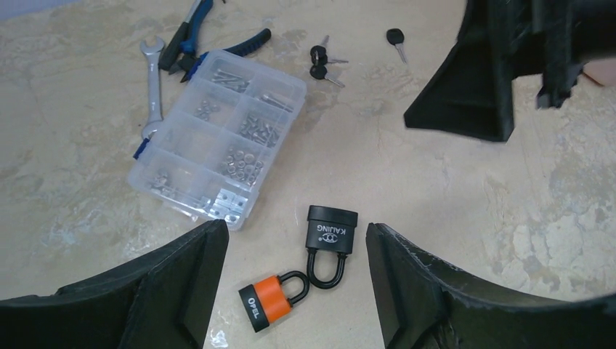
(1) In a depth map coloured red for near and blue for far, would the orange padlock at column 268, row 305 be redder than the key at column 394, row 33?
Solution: yes
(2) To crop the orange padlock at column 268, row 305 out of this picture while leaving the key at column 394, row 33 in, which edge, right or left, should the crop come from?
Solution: left
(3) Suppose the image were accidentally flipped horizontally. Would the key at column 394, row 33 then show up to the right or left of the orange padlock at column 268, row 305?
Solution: left
